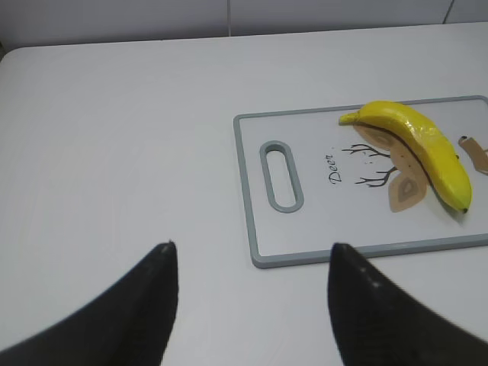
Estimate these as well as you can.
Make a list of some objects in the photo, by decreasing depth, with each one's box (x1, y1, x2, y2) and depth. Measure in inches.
- yellow banana: [339, 101, 472, 213], 16.6 in
- white cutting board: [235, 97, 488, 268], 16.2 in

